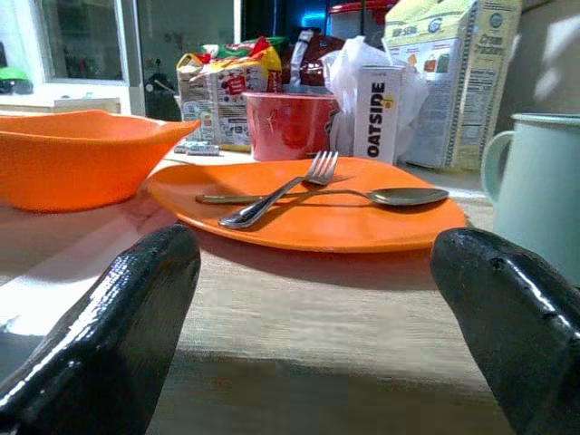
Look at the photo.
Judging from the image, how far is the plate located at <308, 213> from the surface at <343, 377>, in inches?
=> 5.6 in
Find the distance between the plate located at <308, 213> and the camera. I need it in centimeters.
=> 25.4 cm
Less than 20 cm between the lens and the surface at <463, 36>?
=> No
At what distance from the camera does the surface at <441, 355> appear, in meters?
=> 0.128 m
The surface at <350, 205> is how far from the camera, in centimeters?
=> 27.4 cm
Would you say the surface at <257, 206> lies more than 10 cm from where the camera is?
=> Yes
